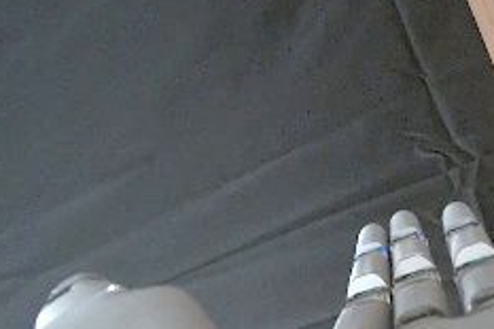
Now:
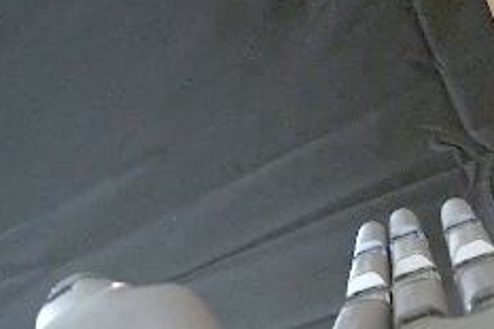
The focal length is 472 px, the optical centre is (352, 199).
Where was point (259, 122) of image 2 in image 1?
[246, 130]
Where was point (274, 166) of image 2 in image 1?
[259, 173]
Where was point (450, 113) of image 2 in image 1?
[435, 120]
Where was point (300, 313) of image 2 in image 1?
[280, 321]
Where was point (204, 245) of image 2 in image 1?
[186, 252]
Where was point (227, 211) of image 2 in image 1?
[211, 218]
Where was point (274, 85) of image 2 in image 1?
[261, 94]
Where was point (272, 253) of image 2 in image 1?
[254, 260]
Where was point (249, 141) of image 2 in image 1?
[234, 148]
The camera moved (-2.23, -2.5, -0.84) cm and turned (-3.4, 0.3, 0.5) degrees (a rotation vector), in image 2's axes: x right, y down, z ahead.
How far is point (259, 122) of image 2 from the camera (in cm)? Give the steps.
In image 1: (246, 130)
Lens distortion: small, but non-square pixels can throw off triangulation
Depth ≈ 62.2 cm
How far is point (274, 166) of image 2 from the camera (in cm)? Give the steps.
In image 1: (259, 173)
Lens distortion: small
With the camera's turn undone = (259, 173) rotated by (3.4, -0.3, -0.5) degrees = (256, 146)
Shift in y = 146 − 166 = -20 px
Pixels from centre = 146 − 199 = -53 px
Depth = (focal length × move down − pixels from centre × move ahead) / shift = (472 × (-2.5) − (-53) × (-0.84)) / (-20) = (-1180 − 44.52) / (-20) = -1224.52 / (-20) = 61.2 cm
